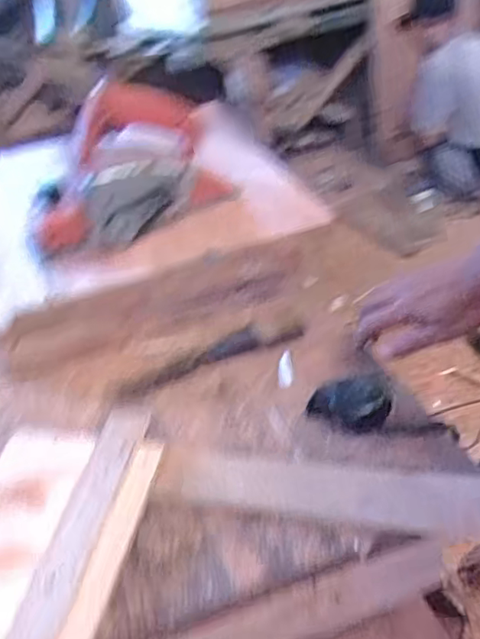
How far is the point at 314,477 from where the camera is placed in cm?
52.1

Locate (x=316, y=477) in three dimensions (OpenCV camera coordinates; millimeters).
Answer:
(70, 145, 520)

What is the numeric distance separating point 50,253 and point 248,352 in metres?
0.28

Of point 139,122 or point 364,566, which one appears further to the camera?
point 139,122

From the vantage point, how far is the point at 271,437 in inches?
22.56

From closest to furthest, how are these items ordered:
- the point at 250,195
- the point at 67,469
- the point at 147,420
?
1. the point at 67,469
2. the point at 147,420
3. the point at 250,195

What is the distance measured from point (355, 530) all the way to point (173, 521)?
0.16 meters

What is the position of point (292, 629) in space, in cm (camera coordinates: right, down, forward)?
(4.8, 27.9, 49.1)

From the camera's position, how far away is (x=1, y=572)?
1.483ft

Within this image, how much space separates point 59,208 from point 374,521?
1.697 feet

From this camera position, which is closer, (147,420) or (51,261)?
(147,420)

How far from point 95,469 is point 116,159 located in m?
0.43

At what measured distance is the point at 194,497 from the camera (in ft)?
1.68

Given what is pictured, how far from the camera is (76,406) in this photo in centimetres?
63.6

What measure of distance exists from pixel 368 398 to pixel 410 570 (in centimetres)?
16.3

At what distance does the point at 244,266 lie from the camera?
2.434 ft

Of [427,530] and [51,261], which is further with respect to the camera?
[51,261]

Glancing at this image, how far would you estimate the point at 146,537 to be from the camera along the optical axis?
485mm

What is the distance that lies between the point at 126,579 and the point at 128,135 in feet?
1.77

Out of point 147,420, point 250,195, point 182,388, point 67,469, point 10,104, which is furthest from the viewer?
point 10,104

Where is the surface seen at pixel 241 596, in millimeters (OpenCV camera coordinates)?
(1, 227, 450)

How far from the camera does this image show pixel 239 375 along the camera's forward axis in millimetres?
668

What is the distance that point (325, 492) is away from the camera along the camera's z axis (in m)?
0.51
